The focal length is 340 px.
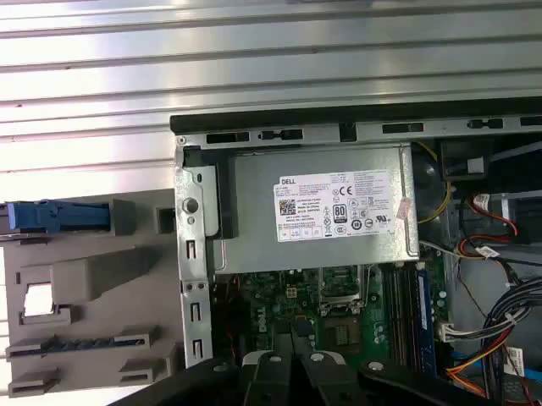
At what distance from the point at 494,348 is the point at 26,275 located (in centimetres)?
47.7

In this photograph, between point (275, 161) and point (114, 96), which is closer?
point (275, 161)

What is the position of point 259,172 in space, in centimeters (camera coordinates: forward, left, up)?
(22.0, 0.6, 2.3)

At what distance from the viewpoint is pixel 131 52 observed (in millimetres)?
384

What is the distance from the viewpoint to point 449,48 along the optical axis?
394mm

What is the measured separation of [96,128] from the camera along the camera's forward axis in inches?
14.97

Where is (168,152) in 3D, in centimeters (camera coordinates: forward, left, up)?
(38.1, 11.3, 6.1)

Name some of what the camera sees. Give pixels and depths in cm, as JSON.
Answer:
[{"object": "thin blue strip", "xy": [58, 216], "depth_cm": 25.0}]

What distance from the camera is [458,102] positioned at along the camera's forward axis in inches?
8.37

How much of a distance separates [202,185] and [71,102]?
0.275m

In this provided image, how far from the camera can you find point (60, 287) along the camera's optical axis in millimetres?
228

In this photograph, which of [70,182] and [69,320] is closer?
[69,320]

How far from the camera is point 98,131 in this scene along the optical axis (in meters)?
0.380

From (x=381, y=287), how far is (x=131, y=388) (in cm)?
29.4

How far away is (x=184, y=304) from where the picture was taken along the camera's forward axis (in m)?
0.202

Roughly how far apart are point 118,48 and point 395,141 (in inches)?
13.19

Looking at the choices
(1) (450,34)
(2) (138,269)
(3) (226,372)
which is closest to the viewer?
(3) (226,372)

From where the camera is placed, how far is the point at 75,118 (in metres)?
0.380
